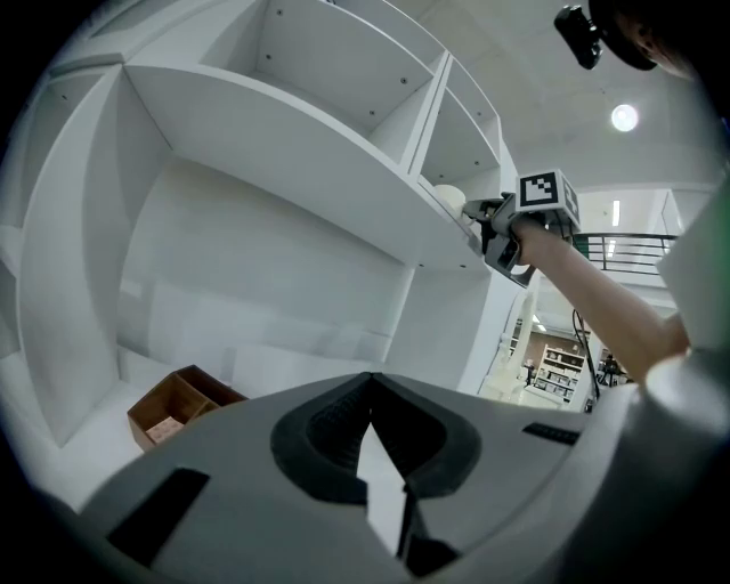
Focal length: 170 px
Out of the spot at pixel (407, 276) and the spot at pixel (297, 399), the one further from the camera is the spot at pixel (407, 276).
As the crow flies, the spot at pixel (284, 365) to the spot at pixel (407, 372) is 12 inches.
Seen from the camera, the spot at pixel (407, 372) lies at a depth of 17 inches.
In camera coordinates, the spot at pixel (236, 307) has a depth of 13 inches.
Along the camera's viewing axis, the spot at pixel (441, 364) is 14 inches out.
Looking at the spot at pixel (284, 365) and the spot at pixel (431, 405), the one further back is the spot at pixel (284, 365).
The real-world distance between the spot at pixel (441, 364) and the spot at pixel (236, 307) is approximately 19 inches.
